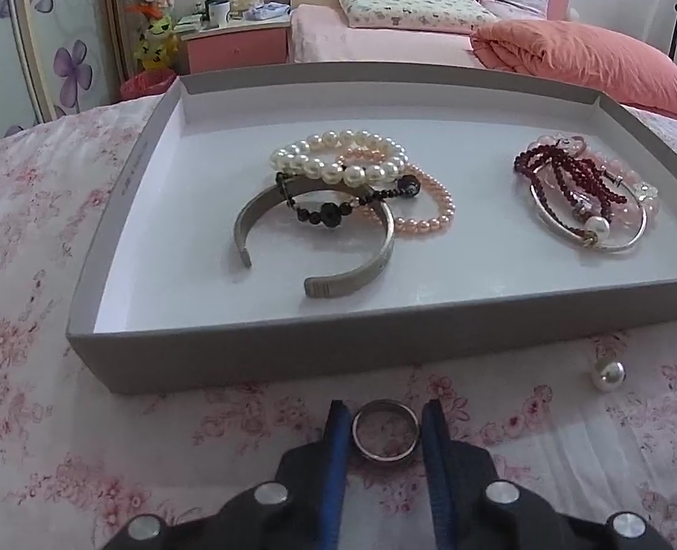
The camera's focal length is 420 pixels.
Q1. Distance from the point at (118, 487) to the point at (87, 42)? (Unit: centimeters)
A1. I get 195.6 centimeters.

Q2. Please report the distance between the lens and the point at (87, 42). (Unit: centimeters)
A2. Roughly 137.0 centimeters from the viewpoint.

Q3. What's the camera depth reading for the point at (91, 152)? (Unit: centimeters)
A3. Estimated at 25.0 centimeters.

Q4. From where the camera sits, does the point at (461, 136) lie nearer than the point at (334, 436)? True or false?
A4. False.

